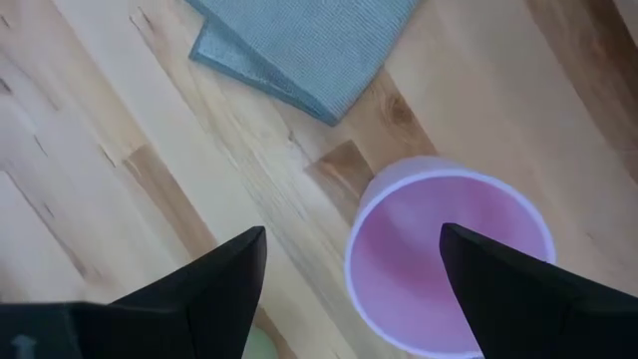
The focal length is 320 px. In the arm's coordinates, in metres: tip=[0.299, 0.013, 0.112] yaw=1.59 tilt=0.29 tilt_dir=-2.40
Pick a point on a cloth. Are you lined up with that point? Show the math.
Cloth: pixel (304, 48)
Where the gripper would land: (370, 191)
Gap right in the image ~ -0.042 m
Gap up in the image ~ 0.092 m
Image right, in the arm's axes = (cos(yaw), sin(yaw)) = (cos(1.59), sin(1.59)) = (-0.019, 1.000)
Image up, in the arm's axes = (-sin(yaw), cos(yaw)) = (-1.000, -0.019)
Move = gap right * image right + gap up * image up = -0.042 * (-0.019, 1.000) + 0.092 * (-1.000, -0.019) = (-0.091, -0.044) m
Target = tip + move = (0.299, 0.013) + (-0.091, -0.044) = (0.208, -0.031) m
Distance to move = sqrt((-0.091)**2 + (-0.044)**2) = 0.101 m
Lined up (within 0.02 m)? 0.101 >= 0.02, so no
